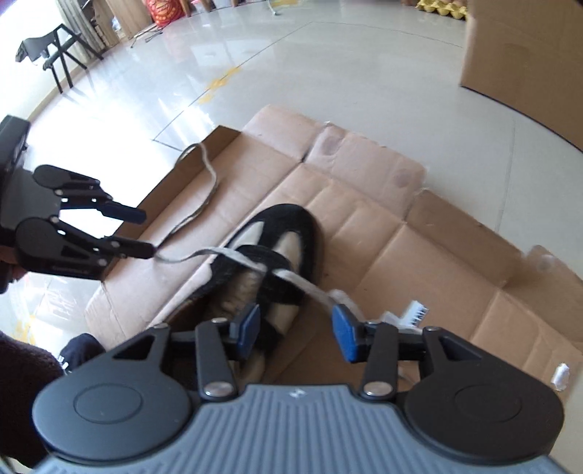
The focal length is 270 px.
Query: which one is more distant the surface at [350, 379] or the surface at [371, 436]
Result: The surface at [350, 379].
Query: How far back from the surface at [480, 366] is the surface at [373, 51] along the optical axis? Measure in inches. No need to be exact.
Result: Roughly 16 inches.
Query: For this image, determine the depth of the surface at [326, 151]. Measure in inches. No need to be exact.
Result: Roughly 13 inches.
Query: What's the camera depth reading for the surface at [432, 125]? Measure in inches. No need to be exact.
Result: Roughly 13 inches.
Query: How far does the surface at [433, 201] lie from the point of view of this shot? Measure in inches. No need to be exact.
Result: Roughly 9 inches.
